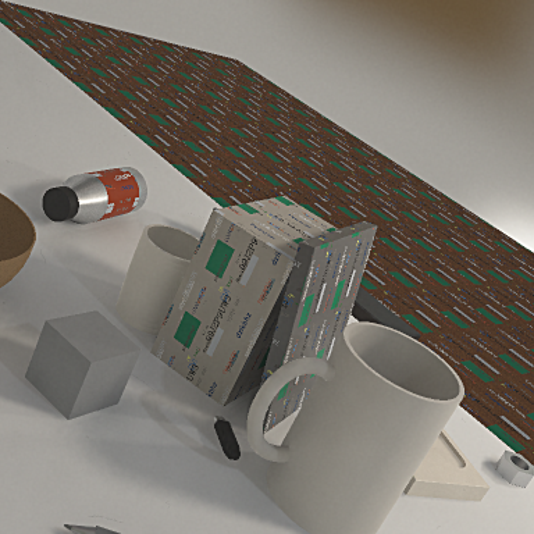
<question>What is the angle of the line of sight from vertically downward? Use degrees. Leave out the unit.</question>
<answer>69</answer>
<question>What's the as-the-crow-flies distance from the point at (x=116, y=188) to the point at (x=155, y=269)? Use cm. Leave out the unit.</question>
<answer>17.3</answer>
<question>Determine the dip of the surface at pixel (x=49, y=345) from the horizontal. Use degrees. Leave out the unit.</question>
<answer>90</answer>
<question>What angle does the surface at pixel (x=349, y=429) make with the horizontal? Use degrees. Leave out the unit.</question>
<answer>90</answer>
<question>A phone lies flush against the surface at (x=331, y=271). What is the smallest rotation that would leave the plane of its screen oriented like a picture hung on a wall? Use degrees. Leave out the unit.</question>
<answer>11</answer>
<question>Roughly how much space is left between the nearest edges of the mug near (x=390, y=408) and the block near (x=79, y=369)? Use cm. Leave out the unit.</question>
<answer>7.9</answer>
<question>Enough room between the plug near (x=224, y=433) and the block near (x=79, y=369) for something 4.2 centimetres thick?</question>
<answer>yes</answer>
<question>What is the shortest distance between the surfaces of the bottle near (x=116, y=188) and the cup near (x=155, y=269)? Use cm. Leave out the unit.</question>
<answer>9.5</answer>
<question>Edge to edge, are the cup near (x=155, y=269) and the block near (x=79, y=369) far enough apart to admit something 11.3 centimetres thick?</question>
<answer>no</answer>
